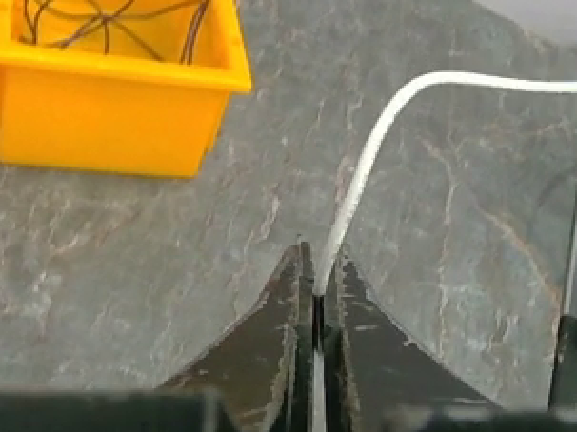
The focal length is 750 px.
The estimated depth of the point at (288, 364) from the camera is 9 centimetres.
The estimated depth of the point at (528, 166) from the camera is 53 centimetres.
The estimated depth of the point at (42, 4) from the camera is 44 centimetres.
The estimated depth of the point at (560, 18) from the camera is 71 centimetres.
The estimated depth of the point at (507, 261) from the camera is 46 centimetres.
